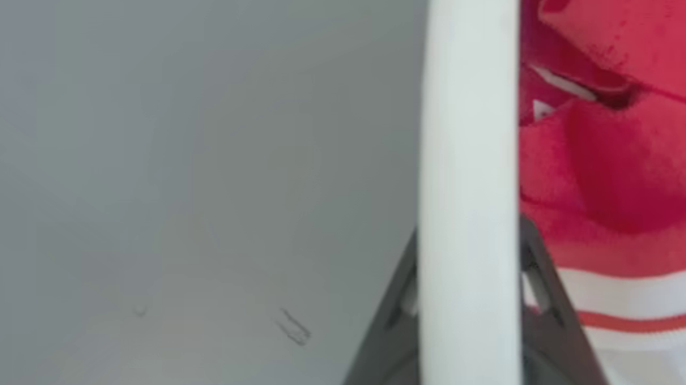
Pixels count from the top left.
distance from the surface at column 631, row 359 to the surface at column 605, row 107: 4.9 centimetres
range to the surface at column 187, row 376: 37.3 centimetres
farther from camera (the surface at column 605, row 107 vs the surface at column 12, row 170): the surface at column 12, row 170
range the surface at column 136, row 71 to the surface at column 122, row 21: 2.9 centimetres
